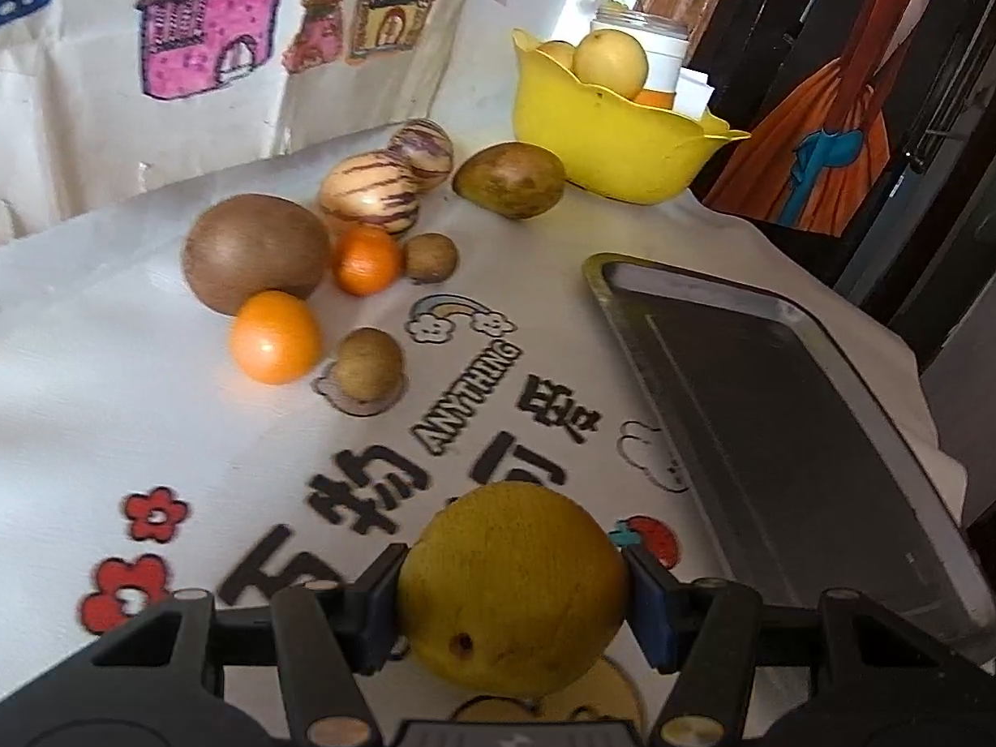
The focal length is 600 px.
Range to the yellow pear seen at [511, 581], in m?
0.112

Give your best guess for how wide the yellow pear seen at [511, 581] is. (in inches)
1.8

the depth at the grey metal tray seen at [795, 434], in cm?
32.1

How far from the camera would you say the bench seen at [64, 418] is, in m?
0.164

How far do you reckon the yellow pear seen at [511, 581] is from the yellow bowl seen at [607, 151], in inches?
15.9

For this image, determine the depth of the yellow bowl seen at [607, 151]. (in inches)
17.0

